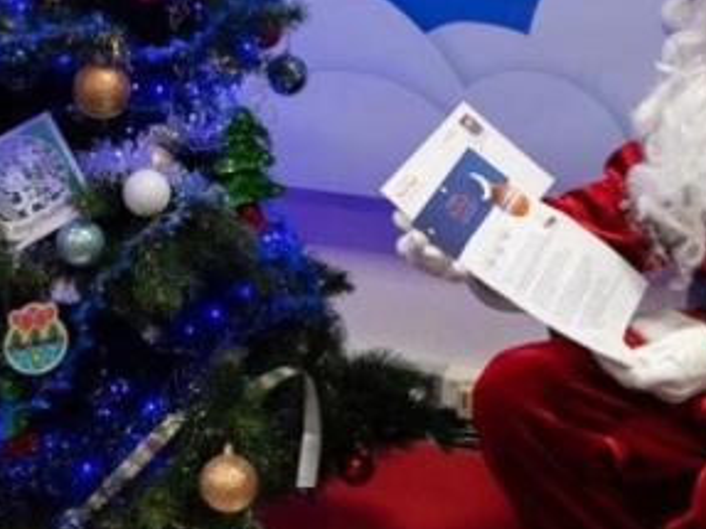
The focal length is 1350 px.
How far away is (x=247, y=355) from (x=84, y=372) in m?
0.28

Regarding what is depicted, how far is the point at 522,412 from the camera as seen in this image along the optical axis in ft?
6.60

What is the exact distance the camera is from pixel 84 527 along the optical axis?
214 cm

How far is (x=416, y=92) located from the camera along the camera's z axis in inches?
108

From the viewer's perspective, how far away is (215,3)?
2198 millimetres

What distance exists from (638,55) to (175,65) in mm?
925

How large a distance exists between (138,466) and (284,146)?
0.98 metres

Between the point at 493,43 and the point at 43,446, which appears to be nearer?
the point at 43,446

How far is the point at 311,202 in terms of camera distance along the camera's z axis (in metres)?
3.01

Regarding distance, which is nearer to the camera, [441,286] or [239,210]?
[239,210]

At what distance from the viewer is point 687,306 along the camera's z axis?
2.31 metres

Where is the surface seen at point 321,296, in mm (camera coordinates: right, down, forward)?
(-59, 59, 2478)

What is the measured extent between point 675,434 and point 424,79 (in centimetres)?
102

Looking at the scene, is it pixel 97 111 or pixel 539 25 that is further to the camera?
pixel 539 25

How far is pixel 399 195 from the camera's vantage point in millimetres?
1934

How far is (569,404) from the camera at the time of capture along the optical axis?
2029mm

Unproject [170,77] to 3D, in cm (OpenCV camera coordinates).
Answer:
(-29, -30, 214)

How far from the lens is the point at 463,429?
9.66ft

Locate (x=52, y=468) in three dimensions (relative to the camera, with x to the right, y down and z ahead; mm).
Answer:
(-488, 332, 2164)

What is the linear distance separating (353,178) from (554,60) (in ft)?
1.66

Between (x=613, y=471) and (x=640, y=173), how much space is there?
1.60 ft
